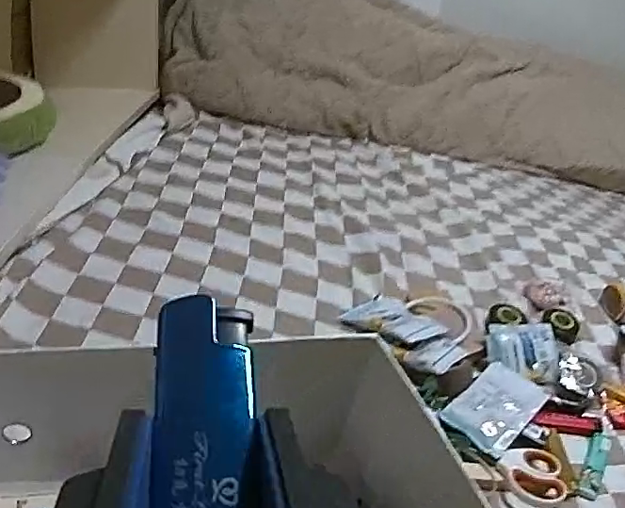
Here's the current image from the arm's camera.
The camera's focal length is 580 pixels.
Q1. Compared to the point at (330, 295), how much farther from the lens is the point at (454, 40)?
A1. approx. 48.0 cm

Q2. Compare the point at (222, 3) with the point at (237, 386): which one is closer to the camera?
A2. the point at (237, 386)

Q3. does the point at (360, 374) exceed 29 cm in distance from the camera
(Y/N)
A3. Y

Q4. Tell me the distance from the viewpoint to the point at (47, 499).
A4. approx. 31.0 cm

